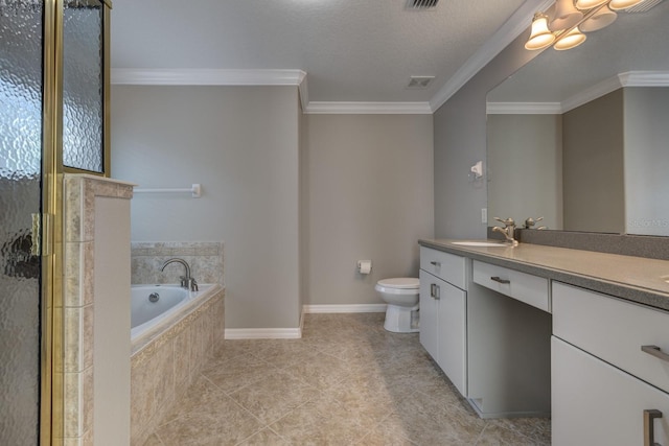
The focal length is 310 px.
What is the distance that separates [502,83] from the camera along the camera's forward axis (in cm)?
209

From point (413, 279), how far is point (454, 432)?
1.53m

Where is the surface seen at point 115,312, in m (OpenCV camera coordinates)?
(-0.74, 0.30, 1.04)

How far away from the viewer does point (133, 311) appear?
94.7 inches

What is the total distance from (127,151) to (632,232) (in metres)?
3.35

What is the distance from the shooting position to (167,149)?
2.62 metres

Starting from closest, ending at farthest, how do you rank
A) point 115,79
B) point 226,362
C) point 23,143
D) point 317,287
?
point 23,143
point 226,362
point 115,79
point 317,287

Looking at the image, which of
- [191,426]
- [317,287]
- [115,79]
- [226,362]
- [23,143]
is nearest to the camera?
[23,143]

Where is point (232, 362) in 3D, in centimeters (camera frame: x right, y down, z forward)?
(-72, 99, 217)

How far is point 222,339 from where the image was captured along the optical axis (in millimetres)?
2535

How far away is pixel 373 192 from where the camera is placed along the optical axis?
3.33 metres

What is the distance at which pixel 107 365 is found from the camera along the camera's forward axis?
3.29 ft

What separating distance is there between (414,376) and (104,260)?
179cm

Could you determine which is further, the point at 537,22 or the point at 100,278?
the point at 537,22

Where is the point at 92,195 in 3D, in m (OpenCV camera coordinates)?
(-0.73, -0.08, 0.93)

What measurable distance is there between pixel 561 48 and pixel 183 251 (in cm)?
291

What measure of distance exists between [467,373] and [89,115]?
1918mm

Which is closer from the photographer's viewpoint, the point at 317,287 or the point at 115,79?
the point at 115,79

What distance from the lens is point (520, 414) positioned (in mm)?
1533

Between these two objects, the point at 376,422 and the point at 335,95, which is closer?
the point at 376,422

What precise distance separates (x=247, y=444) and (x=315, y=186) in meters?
2.37

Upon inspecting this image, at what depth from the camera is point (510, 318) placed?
155cm

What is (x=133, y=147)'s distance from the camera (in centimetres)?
262
